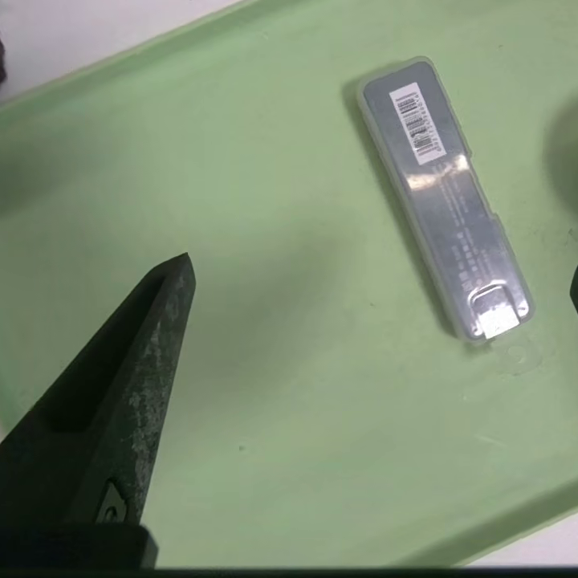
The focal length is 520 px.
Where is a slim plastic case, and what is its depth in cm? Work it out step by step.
Pixel: (446, 200)
Edge pixels: (390, 69), (500, 334)
Apparent size = √((500 - 390)² + (334 - 69)²) = 287 px
Physical size ≈ 12.4 cm
Distance = focal length · physical size / apparent size = 520 · 12.4 / 287 = 22.5 cm
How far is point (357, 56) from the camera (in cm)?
23.7
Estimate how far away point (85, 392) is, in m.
0.08
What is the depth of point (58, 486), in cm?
6.5
